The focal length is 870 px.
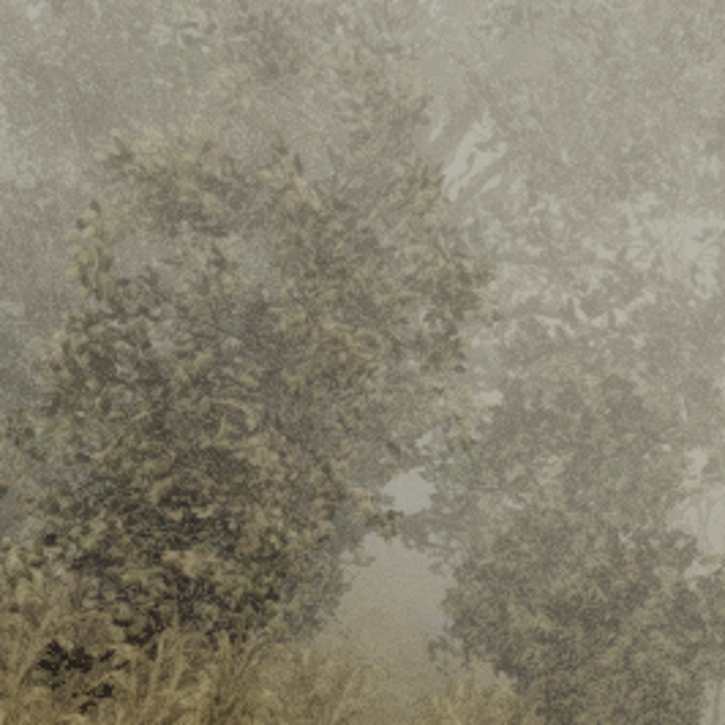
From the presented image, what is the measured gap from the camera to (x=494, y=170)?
50.0 feet

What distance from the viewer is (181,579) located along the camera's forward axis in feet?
30.2

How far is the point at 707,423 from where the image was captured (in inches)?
553

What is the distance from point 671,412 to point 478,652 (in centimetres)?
496

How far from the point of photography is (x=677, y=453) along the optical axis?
13326 millimetres

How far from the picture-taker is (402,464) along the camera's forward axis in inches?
402

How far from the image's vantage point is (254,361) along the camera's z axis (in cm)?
977

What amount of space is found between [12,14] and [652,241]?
10.5 metres

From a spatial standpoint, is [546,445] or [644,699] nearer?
[644,699]

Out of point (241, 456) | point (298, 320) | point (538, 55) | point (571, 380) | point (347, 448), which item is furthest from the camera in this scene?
point (538, 55)

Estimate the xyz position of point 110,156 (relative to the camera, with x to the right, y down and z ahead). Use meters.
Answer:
(-2.50, -2.00, 9.82)

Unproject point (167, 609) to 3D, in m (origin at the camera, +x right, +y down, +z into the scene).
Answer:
(-1.94, 2.54, 8.84)

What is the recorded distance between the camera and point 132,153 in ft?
31.8

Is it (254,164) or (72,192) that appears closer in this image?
(254,164)

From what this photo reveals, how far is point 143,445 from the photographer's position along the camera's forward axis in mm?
8921

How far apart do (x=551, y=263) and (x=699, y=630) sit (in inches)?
316

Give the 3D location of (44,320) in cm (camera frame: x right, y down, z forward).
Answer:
(-474, -50, 1432)

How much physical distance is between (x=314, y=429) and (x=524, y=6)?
6466mm

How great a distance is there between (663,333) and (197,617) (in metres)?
8.69

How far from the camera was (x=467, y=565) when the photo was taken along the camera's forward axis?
13624 mm

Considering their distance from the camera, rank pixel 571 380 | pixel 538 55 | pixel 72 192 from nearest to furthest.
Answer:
pixel 571 380 → pixel 72 192 → pixel 538 55

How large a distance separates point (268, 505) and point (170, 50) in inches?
249

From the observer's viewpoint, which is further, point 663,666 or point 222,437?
point 663,666
